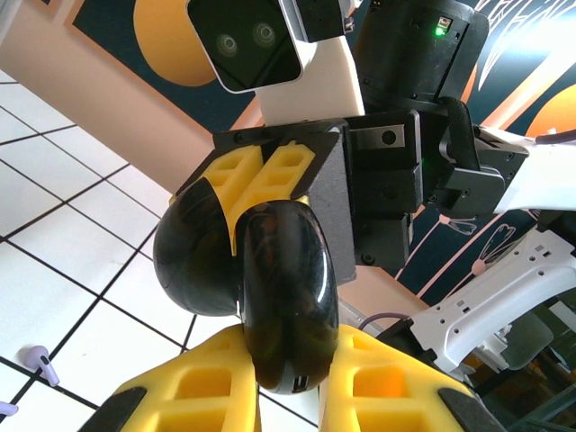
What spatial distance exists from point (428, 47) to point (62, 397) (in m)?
0.340

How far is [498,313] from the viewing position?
1.290 ft

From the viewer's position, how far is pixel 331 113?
16.6cm

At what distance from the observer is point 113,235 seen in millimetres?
438

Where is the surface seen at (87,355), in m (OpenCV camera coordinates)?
(-0.168, 0.116, 0.299)

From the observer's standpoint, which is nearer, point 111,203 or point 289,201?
point 289,201

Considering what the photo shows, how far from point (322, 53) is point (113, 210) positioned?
409 millimetres

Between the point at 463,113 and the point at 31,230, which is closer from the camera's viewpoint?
the point at 463,113

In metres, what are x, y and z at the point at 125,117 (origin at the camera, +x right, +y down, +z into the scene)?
(-0.292, -0.183, 0.643)

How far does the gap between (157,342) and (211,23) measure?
0.316 meters

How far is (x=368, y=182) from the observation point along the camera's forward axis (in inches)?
6.11

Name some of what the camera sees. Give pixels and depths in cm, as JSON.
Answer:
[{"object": "lavender earbud", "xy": [40, 360], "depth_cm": 26.0}, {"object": "glossy black charging case", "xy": [283, 288], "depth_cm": 6.6}]

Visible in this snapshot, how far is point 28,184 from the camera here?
401 millimetres

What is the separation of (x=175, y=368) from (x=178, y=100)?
63.9 centimetres

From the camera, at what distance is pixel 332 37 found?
14.1cm

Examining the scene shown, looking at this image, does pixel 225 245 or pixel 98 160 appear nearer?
pixel 225 245

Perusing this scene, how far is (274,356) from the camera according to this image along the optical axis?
2.65 inches

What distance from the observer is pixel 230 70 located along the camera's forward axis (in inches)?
5.96
